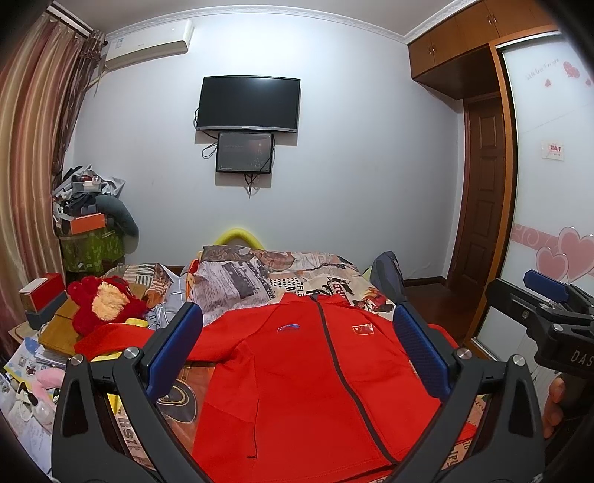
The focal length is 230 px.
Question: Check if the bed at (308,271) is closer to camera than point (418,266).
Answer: Yes

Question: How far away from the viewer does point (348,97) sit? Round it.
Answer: 5 ft

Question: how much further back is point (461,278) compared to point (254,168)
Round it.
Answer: 1 ft

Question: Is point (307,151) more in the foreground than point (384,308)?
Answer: No

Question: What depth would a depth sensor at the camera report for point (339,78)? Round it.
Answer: 5 ft

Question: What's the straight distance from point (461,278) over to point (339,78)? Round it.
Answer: 7 ft

